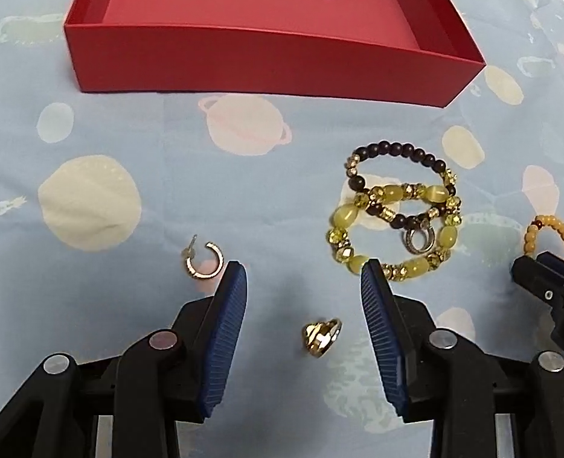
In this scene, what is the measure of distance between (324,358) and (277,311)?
3.2 centimetres

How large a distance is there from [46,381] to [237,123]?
161 millimetres

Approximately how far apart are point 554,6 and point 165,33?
2.026 ft

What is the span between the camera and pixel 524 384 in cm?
6.7

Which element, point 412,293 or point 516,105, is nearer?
point 412,293

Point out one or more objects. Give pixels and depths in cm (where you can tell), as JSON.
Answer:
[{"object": "dark-bead bracelet", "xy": [400, 172]}, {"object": "red tray", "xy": [240, 64], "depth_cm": 17.7}, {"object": "orange bead bracelet", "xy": [552, 240]}, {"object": "gold ring", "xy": [321, 338]}, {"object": "yellow-bead bracelet", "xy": [392, 240]}, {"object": "hoop earring", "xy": [201, 259]}]

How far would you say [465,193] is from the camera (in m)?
0.216

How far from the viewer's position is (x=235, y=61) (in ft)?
0.574

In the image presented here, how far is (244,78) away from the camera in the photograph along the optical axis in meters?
0.188

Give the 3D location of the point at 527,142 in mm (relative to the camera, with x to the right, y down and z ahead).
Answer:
(201, -64, 250)

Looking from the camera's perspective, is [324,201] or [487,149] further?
[487,149]

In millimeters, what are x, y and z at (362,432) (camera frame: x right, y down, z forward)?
(36, 100, 157)

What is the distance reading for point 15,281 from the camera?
0.142 m

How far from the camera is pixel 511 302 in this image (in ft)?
0.651

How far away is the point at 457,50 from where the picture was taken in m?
0.213

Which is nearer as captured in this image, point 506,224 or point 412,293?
point 412,293

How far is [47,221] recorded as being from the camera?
0.154 m

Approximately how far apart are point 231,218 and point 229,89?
0.244 ft
